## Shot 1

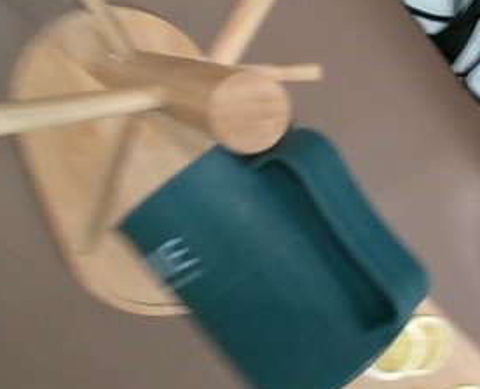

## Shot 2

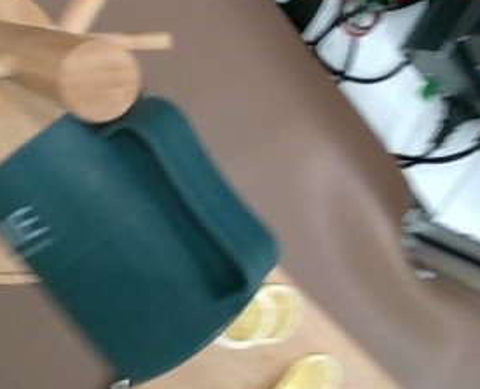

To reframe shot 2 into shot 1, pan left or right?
left

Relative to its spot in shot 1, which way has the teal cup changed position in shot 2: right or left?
left

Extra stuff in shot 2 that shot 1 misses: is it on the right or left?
right

